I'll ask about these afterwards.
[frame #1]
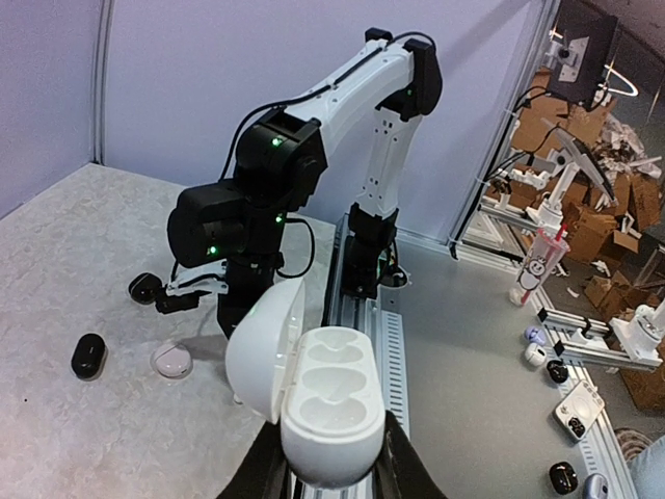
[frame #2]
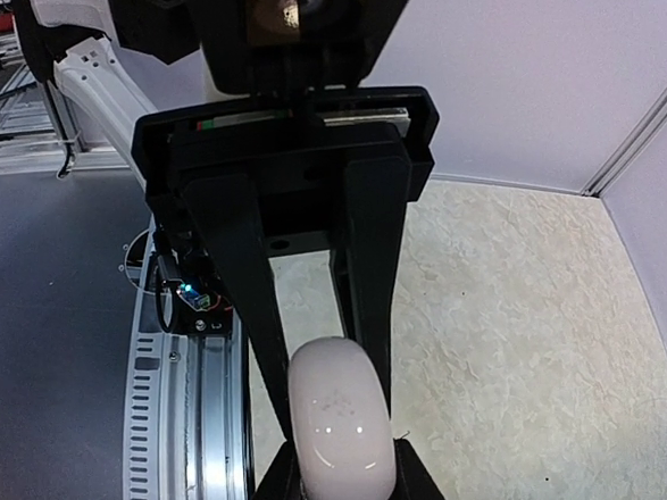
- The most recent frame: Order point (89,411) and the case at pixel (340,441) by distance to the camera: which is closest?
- The case at pixel (340,441) sits closer.
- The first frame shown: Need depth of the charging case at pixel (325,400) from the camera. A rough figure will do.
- I'd estimate 74 millimetres.
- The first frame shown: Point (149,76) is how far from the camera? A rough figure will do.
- Close to 748 millimetres.
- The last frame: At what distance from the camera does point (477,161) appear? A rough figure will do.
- Roughly 652 millimetres.
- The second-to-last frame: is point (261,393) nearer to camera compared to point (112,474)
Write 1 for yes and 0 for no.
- 1
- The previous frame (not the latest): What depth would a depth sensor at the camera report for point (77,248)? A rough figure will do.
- Approximately 533 millimetres.
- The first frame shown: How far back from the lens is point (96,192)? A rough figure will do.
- Roughly 695 millimetres.
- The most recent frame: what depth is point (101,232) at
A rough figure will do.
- The camera is 454 millimetres from point (101,232).
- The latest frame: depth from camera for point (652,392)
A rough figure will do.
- It's roughly 455 millimetres from the lens.
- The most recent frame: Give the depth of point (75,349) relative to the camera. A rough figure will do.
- 367 millimetres from the camera.
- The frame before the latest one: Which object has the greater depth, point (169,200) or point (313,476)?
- Point (169,200), I'd say.
